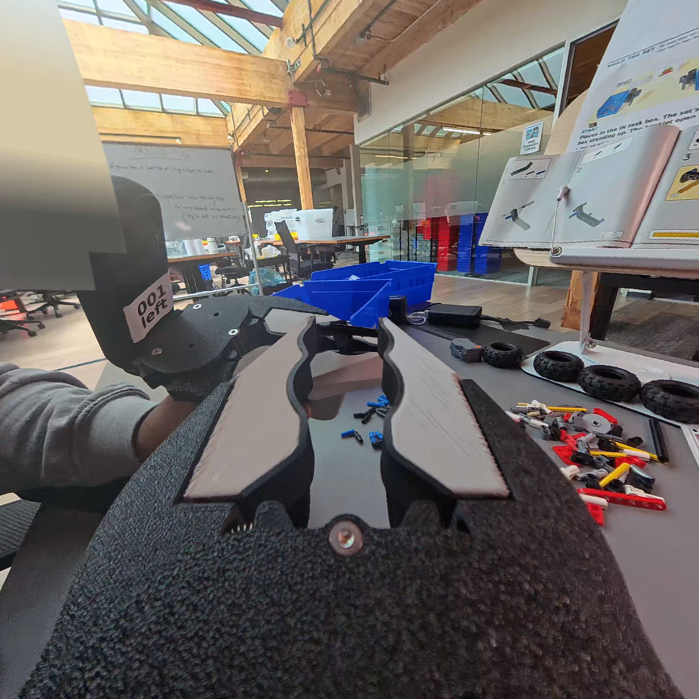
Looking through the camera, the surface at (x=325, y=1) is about 368.4 centimeters away.
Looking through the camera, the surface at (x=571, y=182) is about 38.0 centimeters away.
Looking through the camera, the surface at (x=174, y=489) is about 6.3 centimeters away.
